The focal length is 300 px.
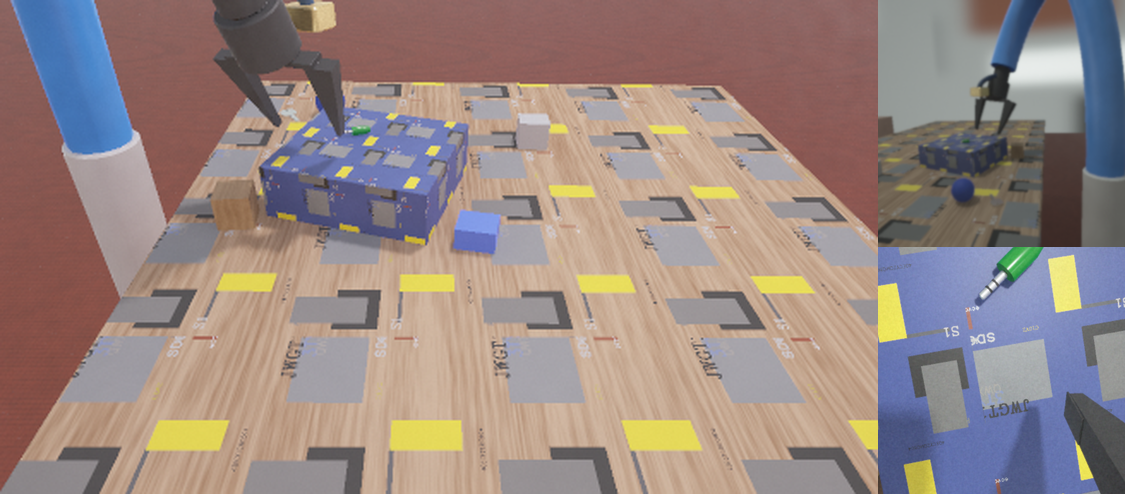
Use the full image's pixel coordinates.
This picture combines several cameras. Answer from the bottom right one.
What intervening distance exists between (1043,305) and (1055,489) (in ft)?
0.259

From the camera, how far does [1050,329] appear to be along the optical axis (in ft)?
0.411

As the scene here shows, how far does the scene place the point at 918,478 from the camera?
12.1 cm

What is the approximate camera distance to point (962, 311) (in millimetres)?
119

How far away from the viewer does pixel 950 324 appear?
0.389 ft

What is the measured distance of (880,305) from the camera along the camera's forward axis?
114mm

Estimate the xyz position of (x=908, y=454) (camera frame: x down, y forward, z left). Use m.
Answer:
(0.035, 0.120, 0.039)

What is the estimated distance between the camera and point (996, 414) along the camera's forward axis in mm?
125

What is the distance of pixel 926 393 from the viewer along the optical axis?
11.9cm

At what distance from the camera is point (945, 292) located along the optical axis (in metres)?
0.117

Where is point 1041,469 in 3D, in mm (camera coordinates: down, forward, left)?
(42, 129, -17)
